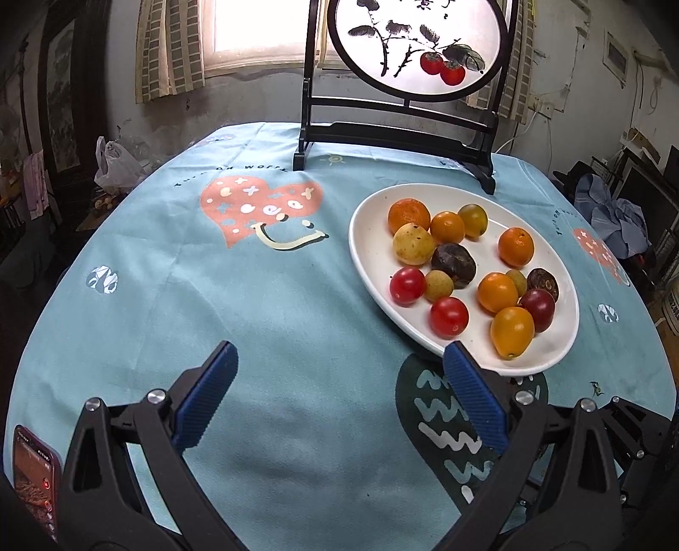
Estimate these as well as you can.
Prompt: Estimate the camera's range to the spot at pixel (242, 321). Roughly is fine.
Response: 19 cm.

Prompt: How far does the spot at pixel (334, 179) lie from the point of view of this shot? Roughly is fine.
Response: 35 cm.

Prompt: depth of the spot at pixel (402, 239) relative to the spot at pixel (346, 469), how much more
Roughly is fine.
Response: 10 cm.

Prompt: between the spot at pixel (175, 357) and the spot at pixel (498, 73) which is further from camera
Response: The spot at pixel (498, 73).

Prompt: Looking at this photo, what's the depth of the spot at pixel (430, 242)? Roughly is fine.
Response: 22 cm.

